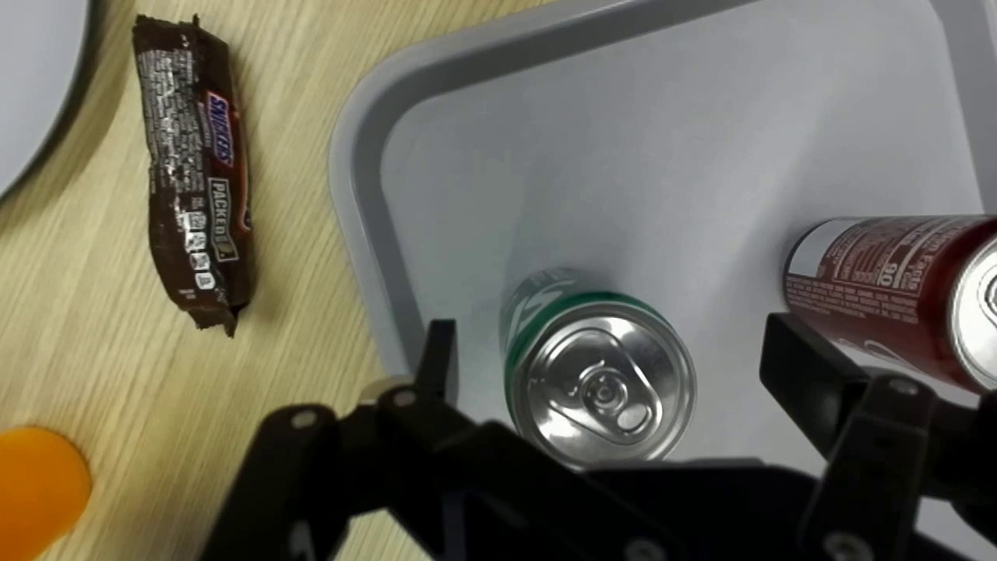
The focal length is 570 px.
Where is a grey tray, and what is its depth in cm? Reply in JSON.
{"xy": [621, 139], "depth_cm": 26.7}
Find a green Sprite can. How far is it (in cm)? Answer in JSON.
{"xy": [600, 375], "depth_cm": 17.4}
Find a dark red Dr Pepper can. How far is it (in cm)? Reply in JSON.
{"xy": [891, 277], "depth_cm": 19.6}
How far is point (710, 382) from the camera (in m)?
0.276
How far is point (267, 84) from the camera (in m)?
0.263
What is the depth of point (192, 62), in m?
0.236
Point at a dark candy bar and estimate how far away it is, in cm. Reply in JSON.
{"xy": [199, 185], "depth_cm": 23.7}
